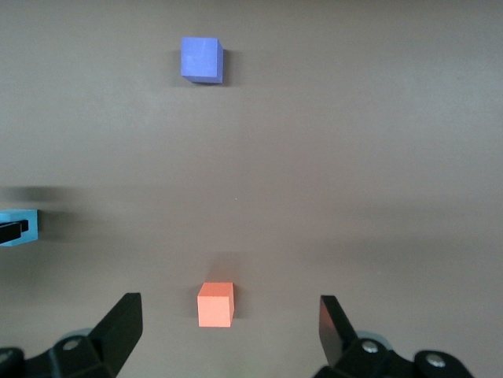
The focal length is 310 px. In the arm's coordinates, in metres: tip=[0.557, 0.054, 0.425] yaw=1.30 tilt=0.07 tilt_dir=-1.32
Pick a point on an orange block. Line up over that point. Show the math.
Orange block: pixel (215, 304)
Spot straight below the gripper: (259, 187)
Gap right in the picture ≈ -0.081 m
Gap up in the picture ≈ -0.213 m
Picture right, in the arm's axes = (cos(yaw), sin(yaw)) = (cos(1.30), sin(1.30)) = (0.267, 0.964)
Picture up, in the arm's axes = (-sin(yaw), cos(yaw)) = (-0.964, 0.267)
Move = gap right × picture right + gap up × picture up = -0.081 × (0.267, 0.964) + (-0.213) × (-0.964, 0.267) = (0.184, -0.135) m
Goal = tip + move = (0.557, 0.054) + (0.184, -0.135) = (0.741, -0.081) m
Length of the move = √(0.184² + (-0.135)²) = 0.228 m
Lined up to begin with (within 0.02 m)? 0.228 ≥ 0.02, so no
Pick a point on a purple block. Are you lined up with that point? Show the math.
Purple block: pixel (201, 60)
Spot straight below the gripper: (259, 187)
Gap right in the picture ≈ -0.091 m
Gap up in the picture ≈ 0.220 m
Picture right, in the arm's axes = (cos(yaw), sin(yaw)) = (cos(1.30), sin(1.30)) = (0.267, 0.964)
Picture up, in the arm's axes = (-sin(yaw), cos(yaw)) = (-0.964, 0.267)
Move = gap right × picture right + gap up × picture up = -0.091 × (0.267, 0.964) + 0.220 × (-0.964, 0.267) = (-0.236, -0.029) m
Goal = tip + move = (0.557, 0.054) + (-0.236, -0.029) = (0.321, 0.025) m
Length of the move = √((-0.236)² + (-0.029)²) = 0.238 m
Lined up (within 0.02 m)? 0.238 ≥ 0.02, so no
